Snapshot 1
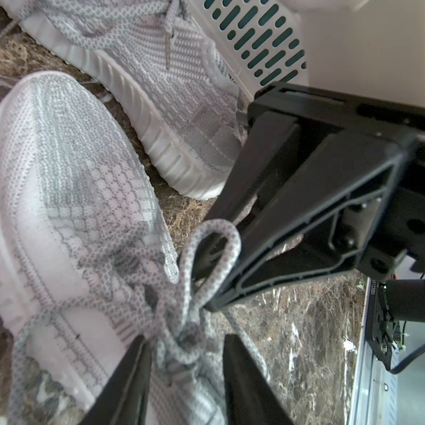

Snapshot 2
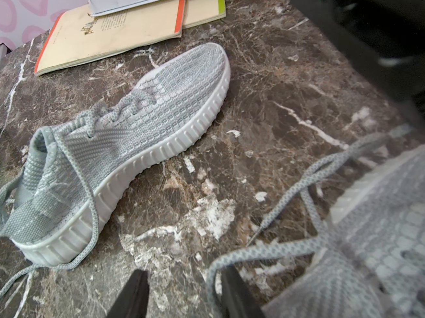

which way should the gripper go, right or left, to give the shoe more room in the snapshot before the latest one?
right

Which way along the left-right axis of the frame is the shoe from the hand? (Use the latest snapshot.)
left

